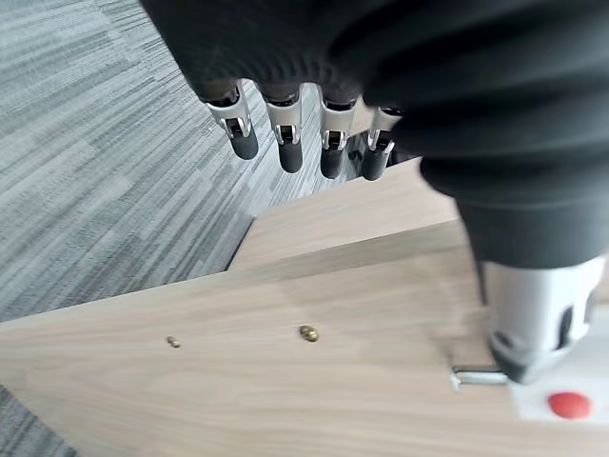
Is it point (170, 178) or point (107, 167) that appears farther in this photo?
point (170, 178)

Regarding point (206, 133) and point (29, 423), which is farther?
point (206, 133)

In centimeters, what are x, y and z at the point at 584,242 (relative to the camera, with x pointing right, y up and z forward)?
(5.5, 0.0, 6.1)

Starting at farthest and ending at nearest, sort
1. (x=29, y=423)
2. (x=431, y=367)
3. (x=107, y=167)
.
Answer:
(x=107, y=167) → (x=29, y=423) → (x=431, y=367)

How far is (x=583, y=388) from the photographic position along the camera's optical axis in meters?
0.10

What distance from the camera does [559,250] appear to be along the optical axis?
0.205 feet

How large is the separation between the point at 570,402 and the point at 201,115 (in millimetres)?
1149

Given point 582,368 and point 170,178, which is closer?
point 582,368

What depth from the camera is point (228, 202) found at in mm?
1060

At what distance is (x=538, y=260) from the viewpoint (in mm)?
66

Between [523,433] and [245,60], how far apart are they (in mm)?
164

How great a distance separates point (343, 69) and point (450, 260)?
64 mm

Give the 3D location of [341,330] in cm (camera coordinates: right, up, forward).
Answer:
(1.3, -3.7, 12.9)

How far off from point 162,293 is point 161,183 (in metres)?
0.78

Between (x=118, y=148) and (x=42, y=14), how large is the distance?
32.9 centimetres

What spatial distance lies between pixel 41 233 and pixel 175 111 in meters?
0.53

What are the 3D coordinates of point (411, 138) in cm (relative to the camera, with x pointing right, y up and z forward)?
(2.0, 2.1, 6.1)

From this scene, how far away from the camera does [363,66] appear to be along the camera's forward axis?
5.8cm

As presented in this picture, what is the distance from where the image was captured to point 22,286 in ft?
1.83

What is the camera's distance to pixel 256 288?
0.14m

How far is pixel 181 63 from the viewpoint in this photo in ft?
0.27

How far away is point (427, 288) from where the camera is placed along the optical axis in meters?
0.10

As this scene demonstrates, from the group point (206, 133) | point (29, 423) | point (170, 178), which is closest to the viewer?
point (29, 423)
